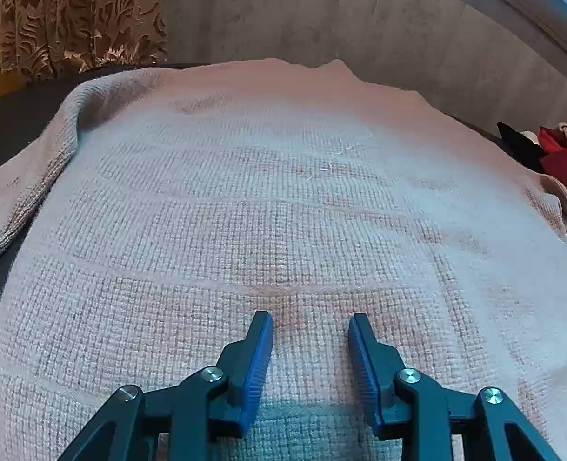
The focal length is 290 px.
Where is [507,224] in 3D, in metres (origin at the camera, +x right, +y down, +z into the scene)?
(0.206, -0.008, 0.205)

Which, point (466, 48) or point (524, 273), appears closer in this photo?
point (524, 273)

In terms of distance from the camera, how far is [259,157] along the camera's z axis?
22.1 centimetres

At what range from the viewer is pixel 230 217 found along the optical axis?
0.568 ft

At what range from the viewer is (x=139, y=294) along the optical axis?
130 mm

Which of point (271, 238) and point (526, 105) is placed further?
point (526, 105)

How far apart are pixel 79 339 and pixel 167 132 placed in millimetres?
188

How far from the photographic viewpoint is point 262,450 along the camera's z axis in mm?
88

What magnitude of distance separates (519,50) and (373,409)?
75.3cm

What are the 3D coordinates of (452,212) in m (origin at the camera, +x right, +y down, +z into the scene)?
(0.137, -0.016, 0.205)

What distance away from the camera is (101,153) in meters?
0.20

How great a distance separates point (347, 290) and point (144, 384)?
10.9cm

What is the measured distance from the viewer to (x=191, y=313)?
0.13 meters

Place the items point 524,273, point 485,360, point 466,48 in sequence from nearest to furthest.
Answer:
point 485,360 < point 524,273 < point 466,48

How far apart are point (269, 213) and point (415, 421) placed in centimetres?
14.3

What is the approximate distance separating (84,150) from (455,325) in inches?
11.97

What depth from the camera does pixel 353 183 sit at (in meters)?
0.21

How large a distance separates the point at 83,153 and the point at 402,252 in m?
0.26

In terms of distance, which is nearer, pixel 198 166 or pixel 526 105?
pixel 198 166

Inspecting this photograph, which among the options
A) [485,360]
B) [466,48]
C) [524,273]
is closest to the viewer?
[485,360]

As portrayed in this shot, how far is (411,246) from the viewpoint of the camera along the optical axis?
0.560 ft

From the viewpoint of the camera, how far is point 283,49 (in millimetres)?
484

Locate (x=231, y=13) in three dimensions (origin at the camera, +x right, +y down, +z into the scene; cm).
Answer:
(-11.1, -41.7, 42.9)
